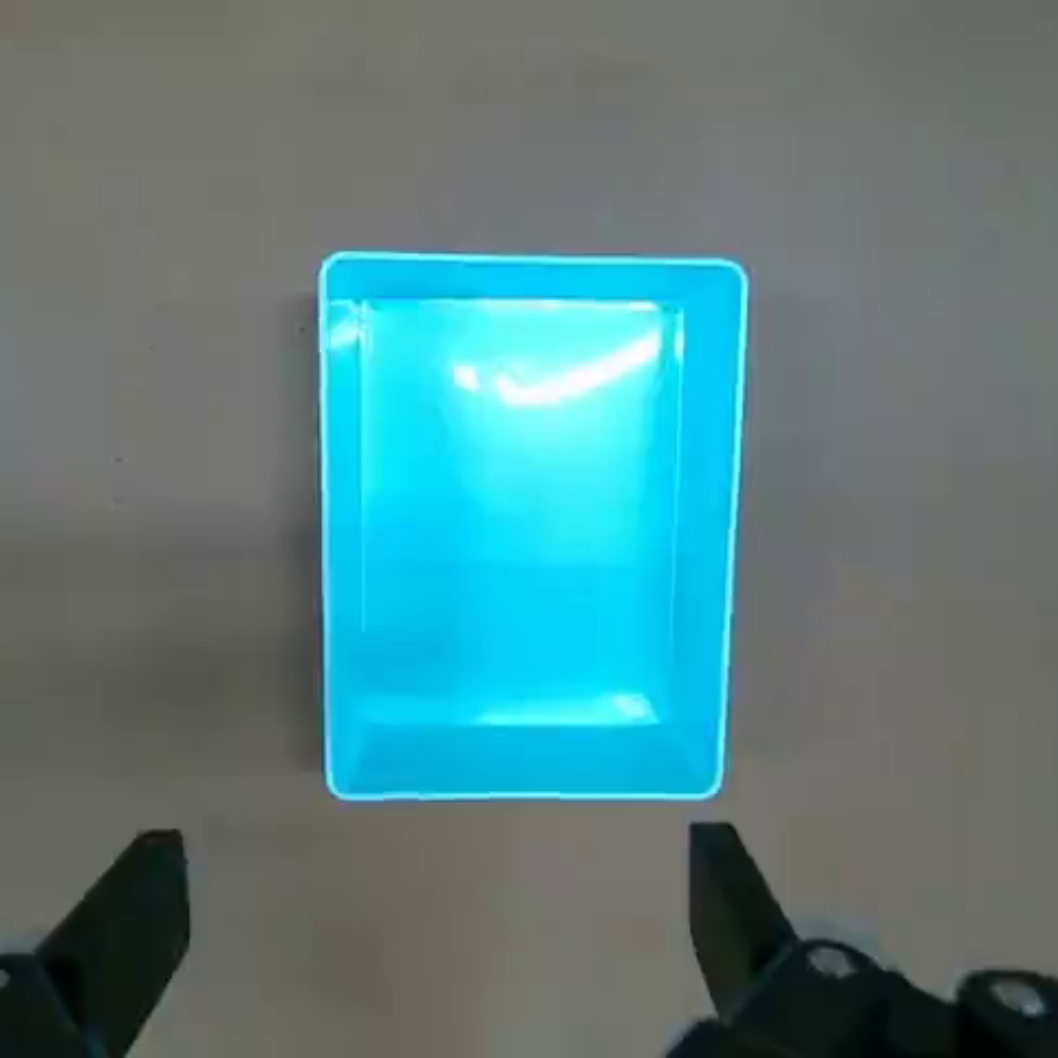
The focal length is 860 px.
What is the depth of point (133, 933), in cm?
11.8
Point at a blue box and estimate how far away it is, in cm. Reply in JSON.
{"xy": [536, 532], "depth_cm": 59.1}
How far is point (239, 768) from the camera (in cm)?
60.2
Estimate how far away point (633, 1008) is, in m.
0.627
